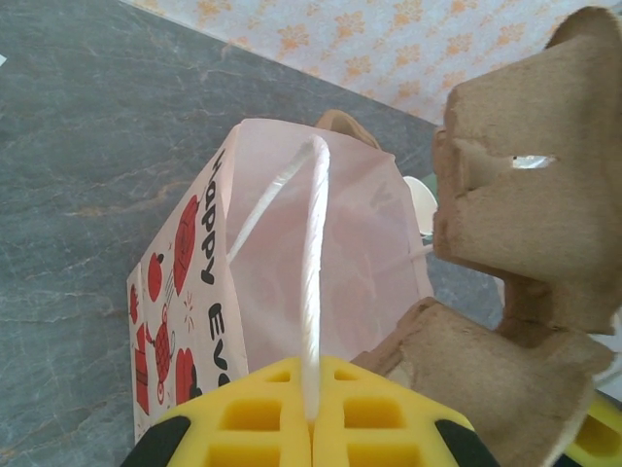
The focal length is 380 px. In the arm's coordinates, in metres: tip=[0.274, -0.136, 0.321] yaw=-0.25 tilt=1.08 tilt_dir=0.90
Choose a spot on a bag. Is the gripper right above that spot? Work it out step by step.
Bag: at (212, 320)
Spot straight below the gripper: (93, 417)
Offset right in the picture ≈ -0.006 m, after correcting for the viewing angle (in raw pixels, the point is right of the landing spot)
Offset up in the picture ≈ 0.024 m
Picture right, in the arm's axes = (cos(yaw), sin(yaw)) = (cos(-0.25), sin(-0.25)) = (0.969, -0.247)
Picture up, in the arm's axes = (-sin(yaw), cos(yaw)) = (0.247, 0.969)
Move = offset right × picture right + offset up × picture up = -0.006 × (0.969, -0.247) + 0.024 × (0.247, 0.969) = (0.000, 0.025) m
Goal = tip + move = (0.274, -0.136) + (0.000, 0.025) = (0.274, -0.111) m
Distance to move = √(0.000² + 0.025²) = 0.025 m
Lined up (within 0.02 m)? 0.025 ≥ 0.02, so no
